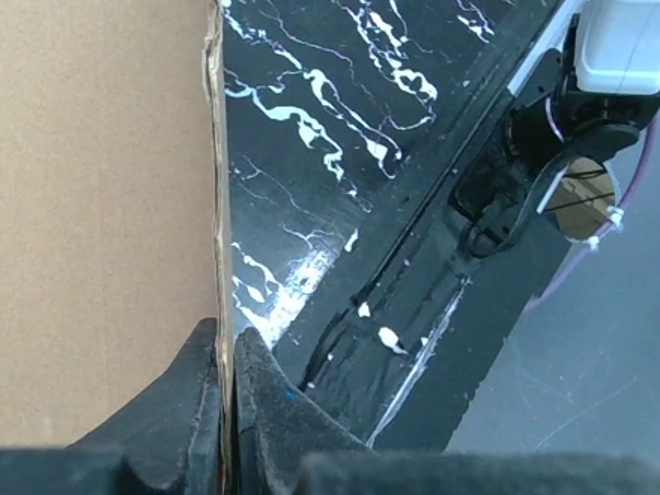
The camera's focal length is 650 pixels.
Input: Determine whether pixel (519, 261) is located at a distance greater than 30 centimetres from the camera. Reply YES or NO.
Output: YES
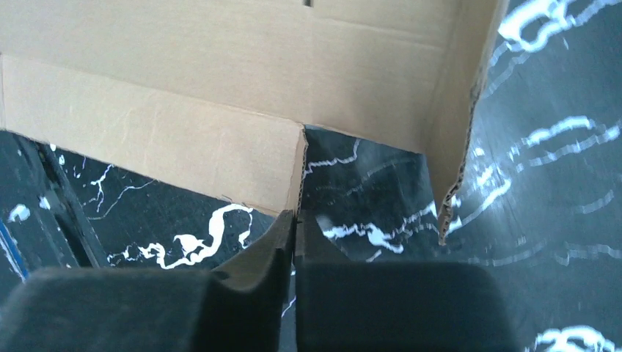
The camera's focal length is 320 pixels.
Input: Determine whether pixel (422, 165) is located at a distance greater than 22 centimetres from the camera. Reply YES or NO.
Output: NO
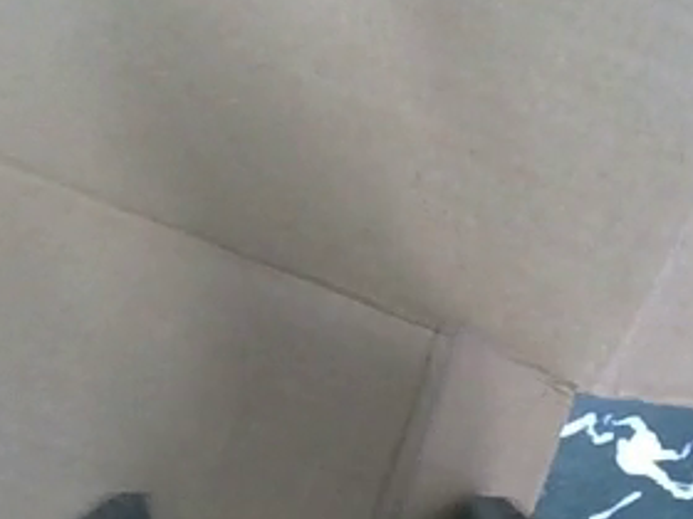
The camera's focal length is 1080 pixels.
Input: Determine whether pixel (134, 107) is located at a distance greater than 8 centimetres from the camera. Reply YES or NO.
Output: YES
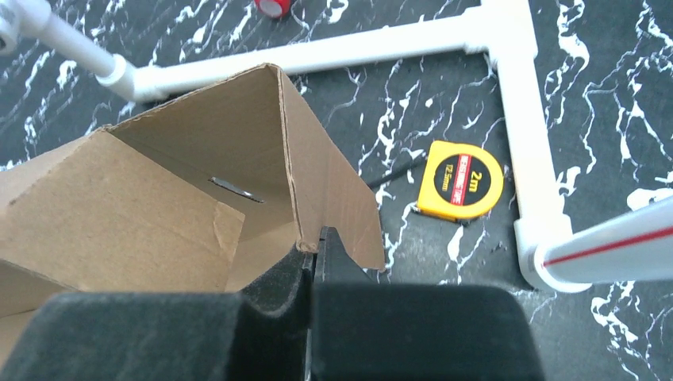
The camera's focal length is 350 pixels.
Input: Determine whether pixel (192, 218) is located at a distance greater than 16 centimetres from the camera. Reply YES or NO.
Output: YES
